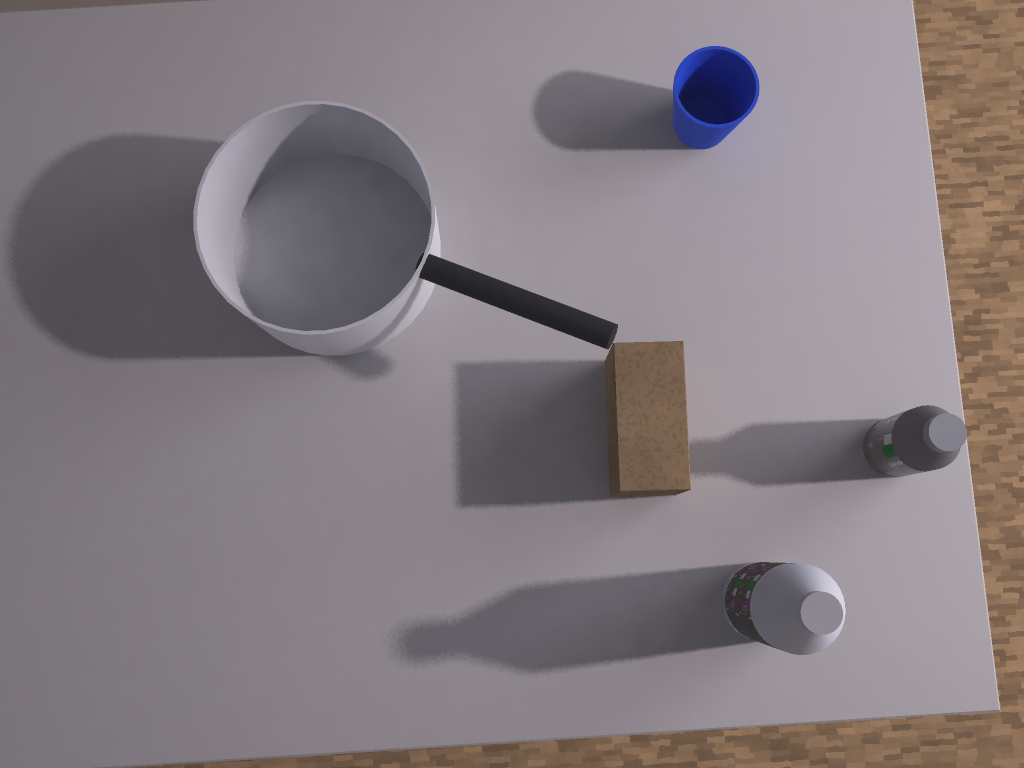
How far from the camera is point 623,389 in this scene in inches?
36.54

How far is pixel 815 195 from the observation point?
3.438 feet

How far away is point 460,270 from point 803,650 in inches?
15.68

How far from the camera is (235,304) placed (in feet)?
3.006

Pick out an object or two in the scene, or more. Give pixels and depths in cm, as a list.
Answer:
- pot (339, 234): 103.9 cm
- bottle (785, 606): 82.6 cm

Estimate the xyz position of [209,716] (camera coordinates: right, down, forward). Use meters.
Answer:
(-0.264, 0.290, 0.979)

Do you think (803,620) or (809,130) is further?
(809,130)

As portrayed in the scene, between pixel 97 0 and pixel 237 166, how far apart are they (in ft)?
1.337

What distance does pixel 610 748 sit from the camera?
70.35 inches

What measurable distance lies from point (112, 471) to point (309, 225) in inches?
11.23

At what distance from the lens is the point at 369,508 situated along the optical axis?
39.59 inches

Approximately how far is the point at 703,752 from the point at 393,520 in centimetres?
99.7

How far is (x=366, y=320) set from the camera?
914 millimetres

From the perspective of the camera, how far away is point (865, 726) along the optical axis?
1791 millimetres

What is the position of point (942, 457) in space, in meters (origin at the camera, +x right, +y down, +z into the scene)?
(0.346, 0.059, 0.904)

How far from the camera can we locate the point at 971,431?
186.1cm

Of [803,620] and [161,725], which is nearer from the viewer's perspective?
[803,620]

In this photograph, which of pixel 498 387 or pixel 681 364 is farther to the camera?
pixel 498 387
